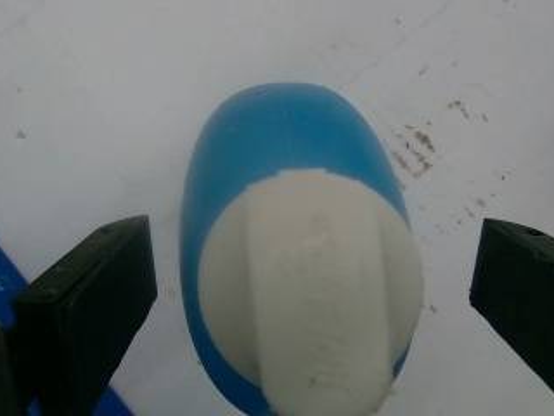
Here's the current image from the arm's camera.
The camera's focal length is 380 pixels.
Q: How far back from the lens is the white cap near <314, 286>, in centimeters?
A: about 4.5 cm
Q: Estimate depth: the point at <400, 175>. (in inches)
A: about 9.7 in
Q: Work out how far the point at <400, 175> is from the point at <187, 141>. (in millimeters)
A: about 142 mm
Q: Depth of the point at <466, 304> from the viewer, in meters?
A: about 0.241 m
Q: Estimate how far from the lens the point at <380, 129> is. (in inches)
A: about 9.8 in
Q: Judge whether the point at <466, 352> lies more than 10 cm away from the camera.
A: yes
